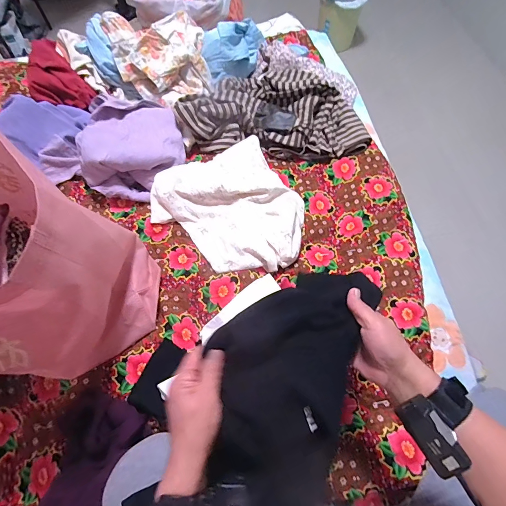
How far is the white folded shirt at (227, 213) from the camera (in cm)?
71.9
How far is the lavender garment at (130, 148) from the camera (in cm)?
75.7
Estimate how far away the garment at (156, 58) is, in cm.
82.3
